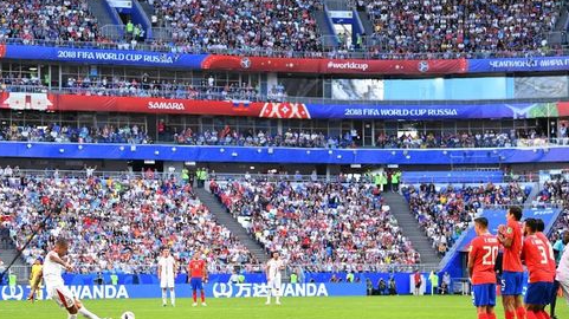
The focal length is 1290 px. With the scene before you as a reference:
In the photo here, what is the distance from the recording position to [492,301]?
2408 centimetres

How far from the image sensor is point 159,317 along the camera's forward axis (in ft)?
133

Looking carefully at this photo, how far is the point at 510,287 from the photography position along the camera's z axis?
81.4 ft

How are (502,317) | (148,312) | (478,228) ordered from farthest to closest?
(148,312), (502,317), (478,228)

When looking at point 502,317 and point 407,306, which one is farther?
point 407,306

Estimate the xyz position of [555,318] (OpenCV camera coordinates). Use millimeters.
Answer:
(7978, 4686, 37791)

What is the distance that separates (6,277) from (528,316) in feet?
153

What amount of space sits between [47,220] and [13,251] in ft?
14.7

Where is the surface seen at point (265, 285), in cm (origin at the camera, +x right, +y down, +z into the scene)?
(-104, 690, 7060)

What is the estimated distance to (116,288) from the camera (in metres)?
67.0

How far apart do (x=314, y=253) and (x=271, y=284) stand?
24073 mm

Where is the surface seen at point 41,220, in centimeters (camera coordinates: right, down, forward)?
(-1418, 356, 7573)

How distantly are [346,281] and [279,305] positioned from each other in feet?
73.9

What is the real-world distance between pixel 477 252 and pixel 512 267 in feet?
2.76

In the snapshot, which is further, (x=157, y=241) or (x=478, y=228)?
(x=157, y=241)

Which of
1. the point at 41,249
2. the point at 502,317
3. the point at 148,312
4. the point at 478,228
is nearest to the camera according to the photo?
the point at 478,228

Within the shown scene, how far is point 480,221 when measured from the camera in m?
23.6

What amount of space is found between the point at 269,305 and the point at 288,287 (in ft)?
61.9

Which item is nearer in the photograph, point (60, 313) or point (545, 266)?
point (545, 266)

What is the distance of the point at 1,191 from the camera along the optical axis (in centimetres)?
7887

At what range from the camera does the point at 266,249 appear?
260ft

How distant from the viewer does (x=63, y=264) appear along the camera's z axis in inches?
1142

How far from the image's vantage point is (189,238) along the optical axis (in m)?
77.8
